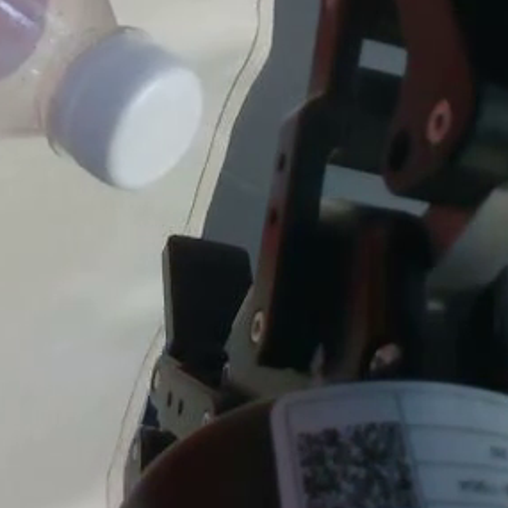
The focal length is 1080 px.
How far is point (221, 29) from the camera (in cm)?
65.8
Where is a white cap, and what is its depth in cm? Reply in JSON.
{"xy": [127, 98], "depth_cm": 23.2}
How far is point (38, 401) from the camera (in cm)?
72.9
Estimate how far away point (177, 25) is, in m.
0.623
